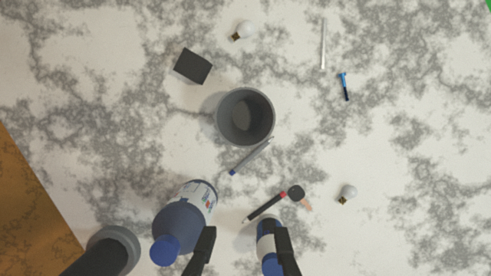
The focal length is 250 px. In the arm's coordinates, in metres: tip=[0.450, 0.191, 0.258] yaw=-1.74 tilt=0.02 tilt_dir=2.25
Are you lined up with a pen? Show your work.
Pen: at (250, 156)
Where the gripper would land: (253, 151)
Offset right in the picture ≈ -0.004 m
Offset up in the picture ≈ -0.008 m
Picture right, in the arm's axes = (cos(yaw), sin(yaw)) = (cos(-1.74), sin(-1.74)) = (-0.168, -0.986)
Picture up, in the arm's axes = (-sin(yaw), cos(yaw)) = (0.986, -0.168)
Move = offset right × picture right + offset up × picture up = -0.004 × (-0.168, -0.986) + (-0.008) × (0.986, -0.168) = (-0.007, 0.005) m
New position = tip + move = (0.450, 0.191) + (-0.007, 0.005) = (0.443, 0.196) m
Length of the move = √((-0.007)² + 0.005²) = 0.009 m
Lined up (within 0.02 m)? 0.009 < 0.02, so yes
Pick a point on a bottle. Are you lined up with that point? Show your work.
Bottle: at (182, 221)
Where the gripper would land: (253, 151)
Offset right in the picture ≈ -0.082 m
Offset up in the picture ≈ -0.062 m
Picture right, in the arm's axes = (cos(yaw), sin(yaw)) = (cos(-1.74), sin(-1.74)) = (-0.168, -0.986)
Picture up, in the arm's axes = (-sin(yaw), cos(yaw)) = (0.986, -0.168)
Move = offset right × picture right + offset up × picture up = -0.082 × (-0.168, -0.986) + (-0.062) × (0.986, -0.168) = (-0.047, 0.091) m
New position = tip + move = (0.450, 0.191) + (-0.047, 0.091) = (0.403, 0.282) m
Length of the move = √((-0.047)² + 0.091²) = 0.102 m
Lined up (within 0.02 m)? 0.102 ≥ 0.02, so no
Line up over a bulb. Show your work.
Bulb: at (348, 194)
Where the gripper would land: (253, 151)
Offset right in the picture ≈ 0.150 m
Offset up in the picture ≈ -0.065 m
Picture right, in the arm's axes = (cos(yaw), sin(yaw)) = (cos(-1.74), sin(-1.74)) = (-0.168, -0.986)
Picture up, in the arm's axes = (-sin(yaw), cos(yaw)) = (0.986, -0.168)
Move = offset right × picture right + offset up × picture up = 0.150 × (-0.168, -0.986) + (-0.065) × (0.986, -0.168) = (-0.089, -0.137) m
New position = tip + move = (0.450, 0.191) + (-0.089, -0.137) = (0.361, 0.054) m
Length of the move = √((-0.089)² + (-0.137)²) = 0.163 m
Lined up before the move (within 0.02 m)? 0.163 ≥ 0.02, so no
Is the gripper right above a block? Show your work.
Block: at (192, 66)
Where the gripper would land: (253, 151)
Offset right in the picture ≈ -0.084 m
Offset up in the picture ≈ 0.130 m
Picture right, in the arm's axes = (cos(yaw), sin(yaw)) = (cos(-1.74), sin(-1.74)) = (-0.168, -0.986)
Picture up, in the arm's axes = (-sin(yaw), cos(yaw)) = (0.986, -0.168)
Move = offset right × picture right + offset up × picture up = -0.084 × (-0.168, -0.986) + 0.130 × (0.986, -0.168) = (0.142, 0.061) m
New position = tip + move = (0.450, 0.191) + (0.142, 0.061) = (0.592, 0.252) m
Length of the move = √(0.142² + 0.061²) = 0.155 m
Lined up (within 0.02 m)? 0.155 ≥ 0.02, so no
